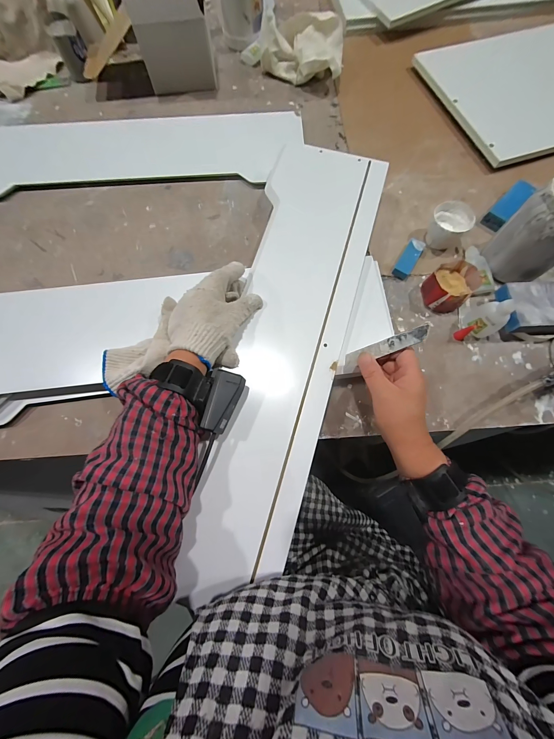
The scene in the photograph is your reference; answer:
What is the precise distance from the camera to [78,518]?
21.8cm

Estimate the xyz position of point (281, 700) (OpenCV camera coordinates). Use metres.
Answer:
(0.003, 0.205, 0.167)

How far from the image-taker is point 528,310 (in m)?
0.378

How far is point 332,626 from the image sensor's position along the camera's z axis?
206 mm

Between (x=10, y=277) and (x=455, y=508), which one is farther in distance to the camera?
(x=10, y=277)

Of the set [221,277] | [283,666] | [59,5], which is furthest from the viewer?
[59,5]

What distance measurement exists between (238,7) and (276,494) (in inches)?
36.50

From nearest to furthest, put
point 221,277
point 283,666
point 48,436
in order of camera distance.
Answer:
point 283,666 → point 221,277 → point 48,436

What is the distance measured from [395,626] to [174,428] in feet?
0.783

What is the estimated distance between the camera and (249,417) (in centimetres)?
33.6

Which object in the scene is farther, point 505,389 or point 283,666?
point 505,389

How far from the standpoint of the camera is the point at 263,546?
300 mm

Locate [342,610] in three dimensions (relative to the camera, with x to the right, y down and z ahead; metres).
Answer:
(0.053, 0.194, 0.218)

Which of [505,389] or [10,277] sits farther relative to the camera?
[10,277]

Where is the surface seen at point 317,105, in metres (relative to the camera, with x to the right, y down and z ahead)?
(0.084, -0.553, 0.568)

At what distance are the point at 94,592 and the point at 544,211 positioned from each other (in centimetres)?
61.2

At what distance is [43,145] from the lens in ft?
1.704

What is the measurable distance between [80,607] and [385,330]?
0.412 meters

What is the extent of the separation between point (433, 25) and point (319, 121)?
1.433 feet

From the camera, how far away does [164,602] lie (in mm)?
231

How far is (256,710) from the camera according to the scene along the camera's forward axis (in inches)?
6.32

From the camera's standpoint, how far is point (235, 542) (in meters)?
0.303

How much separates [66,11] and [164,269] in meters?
0.614
